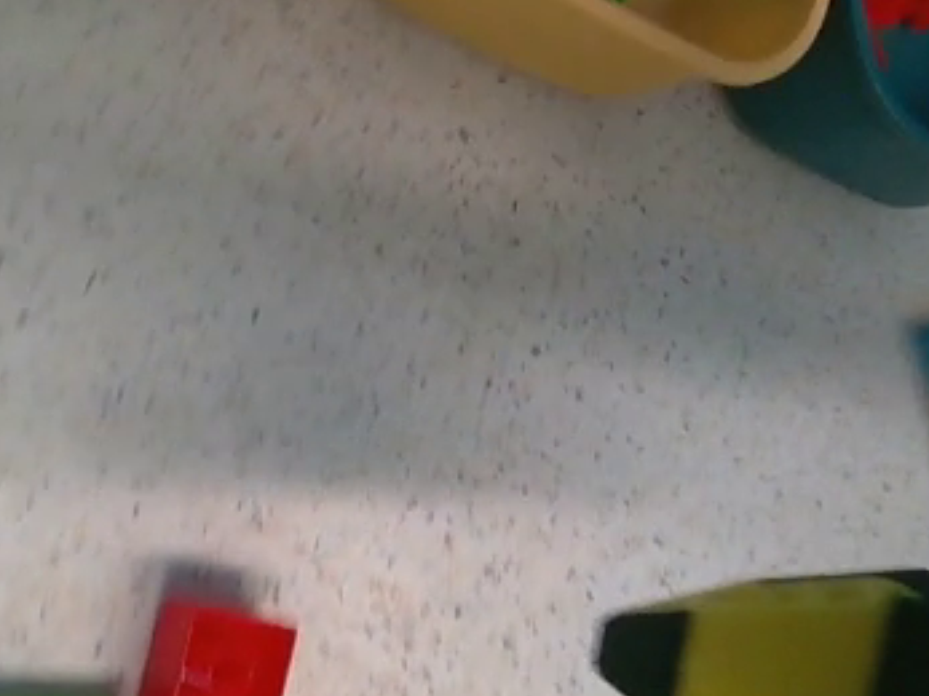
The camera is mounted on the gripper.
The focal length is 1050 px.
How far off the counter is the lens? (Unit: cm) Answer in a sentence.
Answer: The lens's height over the counter is 26.9 cm.
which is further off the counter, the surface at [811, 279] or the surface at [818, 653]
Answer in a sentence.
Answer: The one that's higher is the surface at [818, 653].
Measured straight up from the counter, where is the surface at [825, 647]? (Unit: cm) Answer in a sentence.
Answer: Measured up from the counter, the surface at [825, 647] is at 13.8 cm.
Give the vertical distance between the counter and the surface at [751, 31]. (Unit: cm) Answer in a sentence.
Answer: Relative to the counter, the height of the surface at [751, 31] is 4.8 cm.
